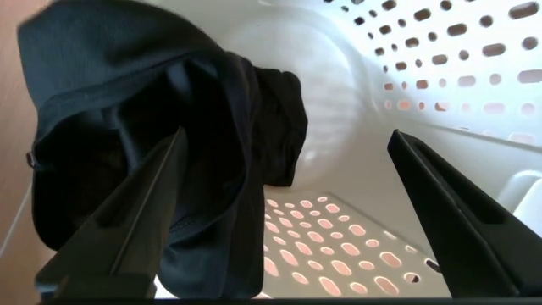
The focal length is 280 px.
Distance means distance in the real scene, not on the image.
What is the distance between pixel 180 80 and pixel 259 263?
0.482 feet

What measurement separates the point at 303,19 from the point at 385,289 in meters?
0.416

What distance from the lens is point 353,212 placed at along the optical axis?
42.1cm

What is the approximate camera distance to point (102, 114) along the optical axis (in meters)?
0.146

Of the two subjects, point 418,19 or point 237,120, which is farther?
point 418,19

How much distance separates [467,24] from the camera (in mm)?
311

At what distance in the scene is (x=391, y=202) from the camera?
1.280 feet

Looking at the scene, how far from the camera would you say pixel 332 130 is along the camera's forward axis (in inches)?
21.01

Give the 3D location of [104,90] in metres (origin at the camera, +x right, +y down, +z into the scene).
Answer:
(-0.078, -0.030, 0.129)

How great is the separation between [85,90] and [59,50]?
0.019 metres

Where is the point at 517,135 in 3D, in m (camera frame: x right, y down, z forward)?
(0.281, -0.020, 0.301)

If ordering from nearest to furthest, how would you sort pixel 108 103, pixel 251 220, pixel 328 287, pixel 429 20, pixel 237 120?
pixel 108 103
pixel 237 120
pixel 251 220
pixel 328 287
pixel 429 20

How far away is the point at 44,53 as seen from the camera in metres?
0.120

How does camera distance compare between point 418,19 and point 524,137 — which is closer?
point 524,137

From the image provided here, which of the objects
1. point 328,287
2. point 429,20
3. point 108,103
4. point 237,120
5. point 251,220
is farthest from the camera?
point 429,20

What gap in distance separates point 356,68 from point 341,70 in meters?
0.027

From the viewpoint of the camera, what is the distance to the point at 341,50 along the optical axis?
49.0cm

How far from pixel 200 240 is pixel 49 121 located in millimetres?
113

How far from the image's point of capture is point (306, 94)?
1.692 feet

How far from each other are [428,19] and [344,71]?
0.174 meters

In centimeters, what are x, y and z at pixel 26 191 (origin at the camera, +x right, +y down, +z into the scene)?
(-38.7, 6.0, 43.2)

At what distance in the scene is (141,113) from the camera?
0.143 m

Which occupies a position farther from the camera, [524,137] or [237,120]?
[524,137]
